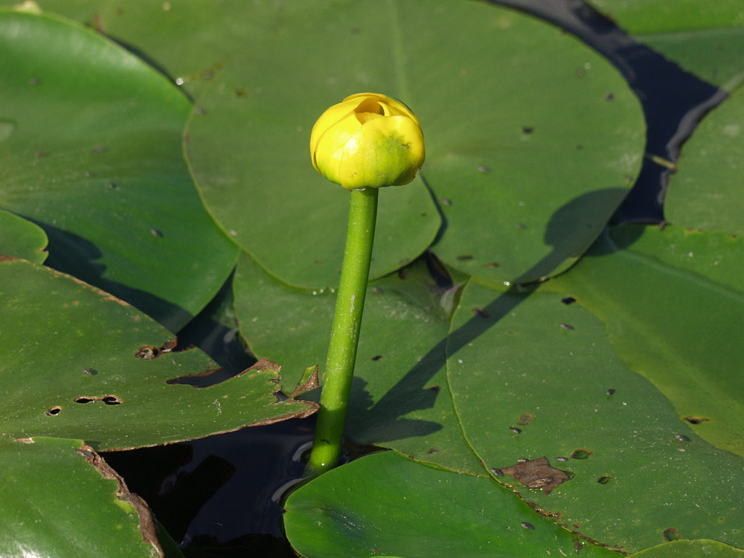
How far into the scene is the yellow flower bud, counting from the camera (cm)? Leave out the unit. 29.4
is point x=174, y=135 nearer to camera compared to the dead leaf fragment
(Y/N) N
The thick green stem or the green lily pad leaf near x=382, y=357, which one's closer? thick green stem
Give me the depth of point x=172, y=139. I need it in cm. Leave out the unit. 48.5
